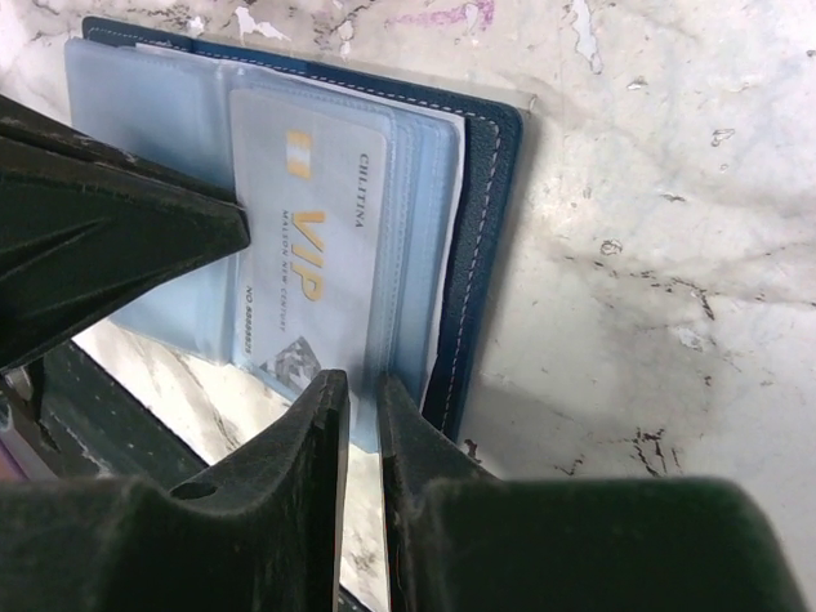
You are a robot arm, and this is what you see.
[request] xyz of the silvery VIP credit card relative to the camera, in cm, axes x right, y down, z forward.
[reply] [-1.8, -3.9, 14.0]
